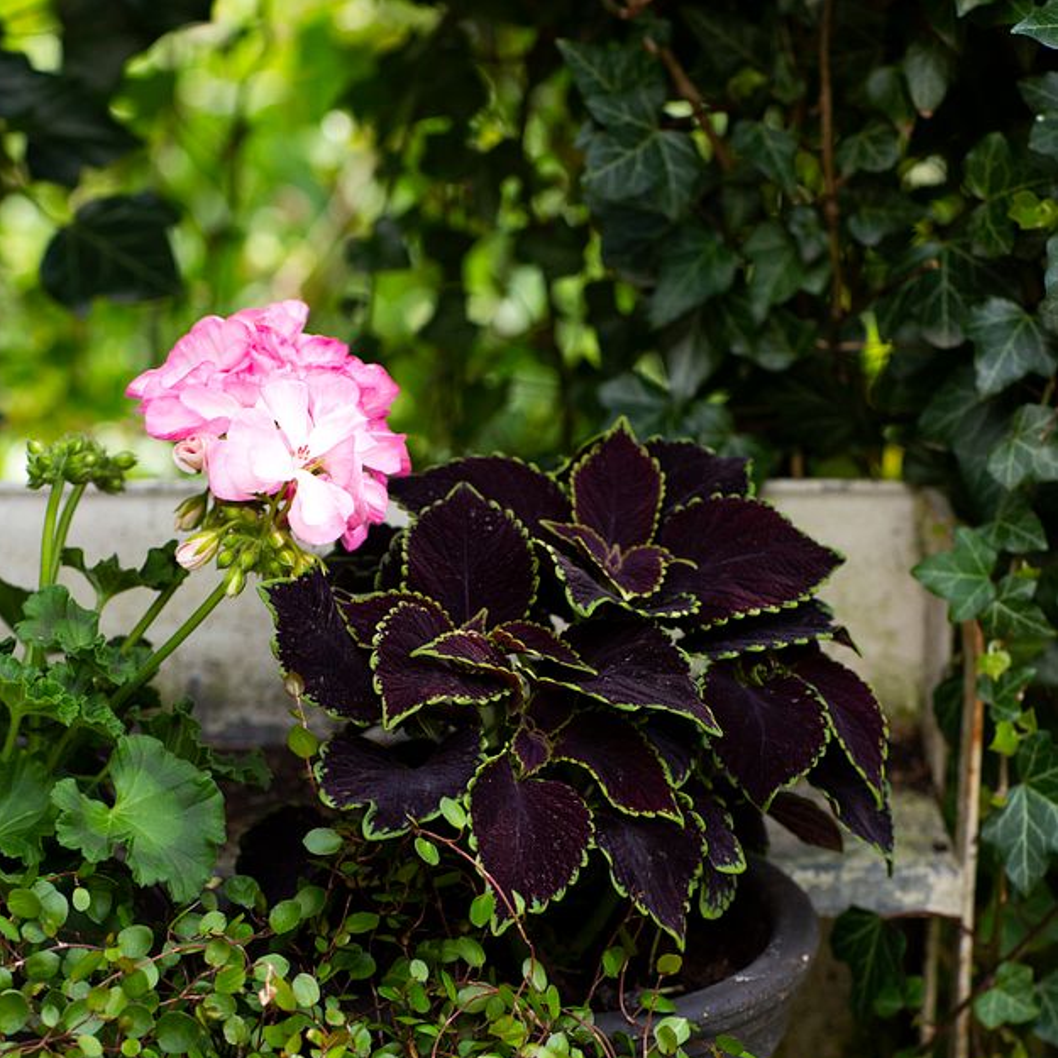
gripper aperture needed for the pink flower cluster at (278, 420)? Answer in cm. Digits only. 9.7
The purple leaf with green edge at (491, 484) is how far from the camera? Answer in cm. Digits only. 124.7
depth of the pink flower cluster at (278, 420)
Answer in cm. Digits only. 110.9
